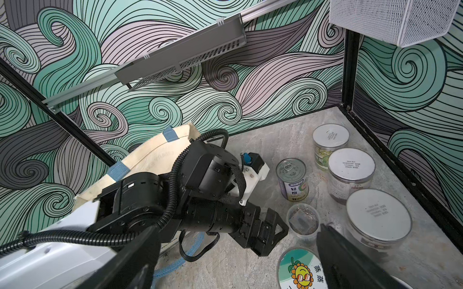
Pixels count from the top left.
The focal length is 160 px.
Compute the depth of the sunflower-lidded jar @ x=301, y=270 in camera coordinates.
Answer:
Roughly 27.6cm.
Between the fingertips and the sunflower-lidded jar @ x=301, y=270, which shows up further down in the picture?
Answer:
In the picture, the sunflower-lidded jar @ x=301, y=270 appears further down.
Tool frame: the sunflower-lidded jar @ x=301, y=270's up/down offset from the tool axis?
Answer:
Move 21.6cm down.
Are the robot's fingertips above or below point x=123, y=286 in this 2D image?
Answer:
In the 2D image, the robot's fingertips are above point x=123, y=286.
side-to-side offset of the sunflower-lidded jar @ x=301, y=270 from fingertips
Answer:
Estimate: 10.9cm right.
